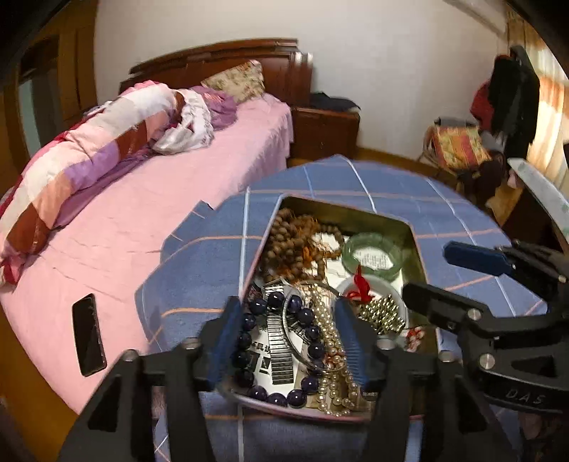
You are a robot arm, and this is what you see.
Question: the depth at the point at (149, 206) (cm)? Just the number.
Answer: 50.5

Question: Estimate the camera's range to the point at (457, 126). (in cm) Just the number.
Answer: 106.2

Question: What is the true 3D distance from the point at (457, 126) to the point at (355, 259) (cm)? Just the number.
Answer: 170.5

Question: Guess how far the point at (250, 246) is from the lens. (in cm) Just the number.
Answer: 22.4

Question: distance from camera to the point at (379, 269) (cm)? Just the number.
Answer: 20.2

